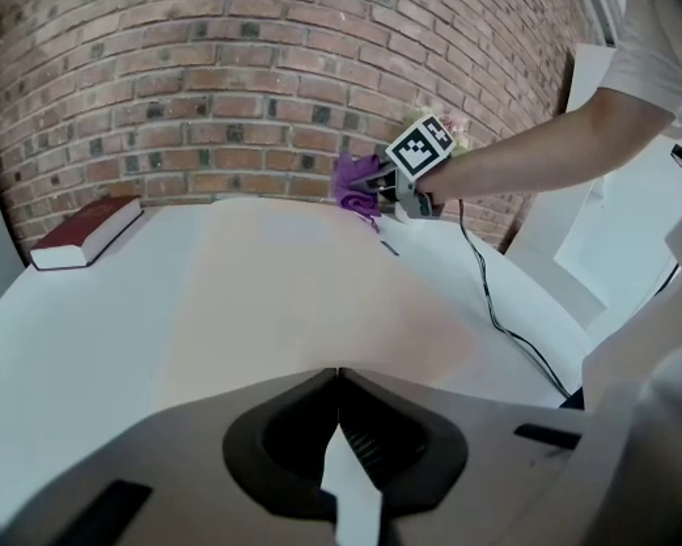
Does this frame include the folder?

No

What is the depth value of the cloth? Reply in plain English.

The camera is 15.0 in from the cloth.

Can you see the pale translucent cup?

No

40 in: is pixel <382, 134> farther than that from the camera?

No

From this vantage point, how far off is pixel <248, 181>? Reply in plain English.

Pixel <248, 181> sits about 17.7 in away.

